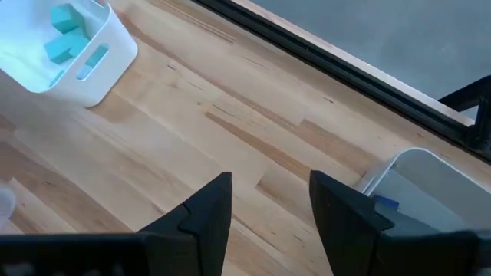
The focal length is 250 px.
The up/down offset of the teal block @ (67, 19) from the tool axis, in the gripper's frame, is 93 mm up.
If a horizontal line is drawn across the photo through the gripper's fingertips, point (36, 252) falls below it.
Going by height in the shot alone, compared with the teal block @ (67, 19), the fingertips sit lower.
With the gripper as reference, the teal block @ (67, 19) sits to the left.
